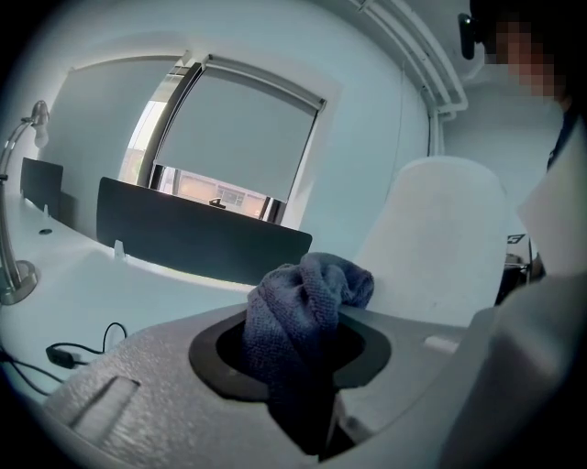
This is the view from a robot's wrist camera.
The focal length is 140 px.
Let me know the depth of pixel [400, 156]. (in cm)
73.7 cm.
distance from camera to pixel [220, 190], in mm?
927 mm.
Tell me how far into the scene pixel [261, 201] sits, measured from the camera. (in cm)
98.8 cm.
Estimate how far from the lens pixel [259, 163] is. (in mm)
634 mm.
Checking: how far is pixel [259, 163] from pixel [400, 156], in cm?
92.8 cm.
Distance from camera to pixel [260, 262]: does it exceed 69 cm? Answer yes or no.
No.
